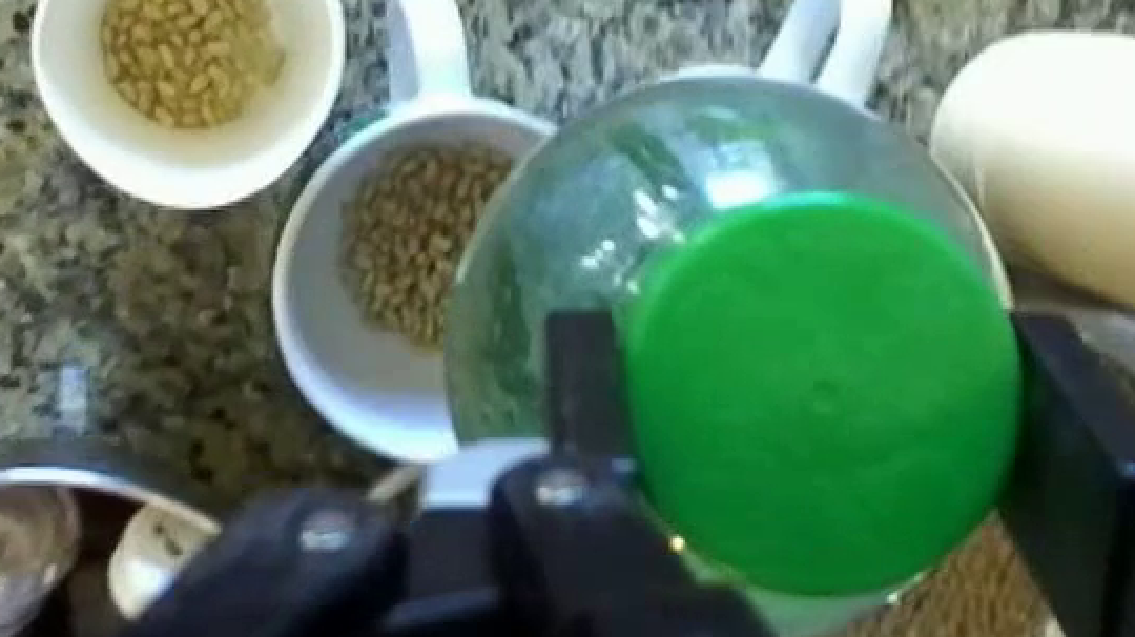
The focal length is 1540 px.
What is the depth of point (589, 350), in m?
0.153
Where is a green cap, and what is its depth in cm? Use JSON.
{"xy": [822, 375], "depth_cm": 15.3}
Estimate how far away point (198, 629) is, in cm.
10.5
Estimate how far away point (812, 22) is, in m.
0.535
